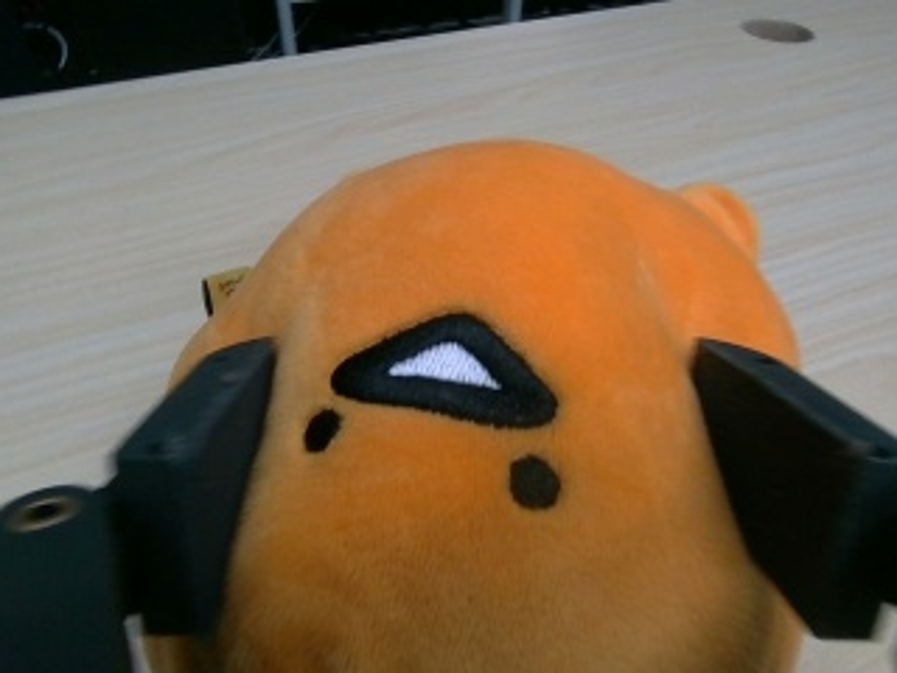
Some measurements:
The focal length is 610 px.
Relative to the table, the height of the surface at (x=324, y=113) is 0.000 metres.
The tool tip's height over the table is 0.069 metres.
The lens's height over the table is 0.154 metres.
